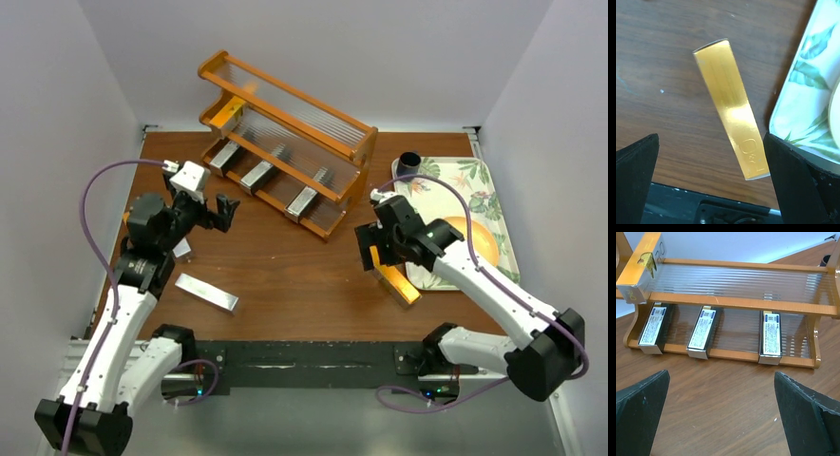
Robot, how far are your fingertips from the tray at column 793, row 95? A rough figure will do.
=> Approx. 0.17 metres.
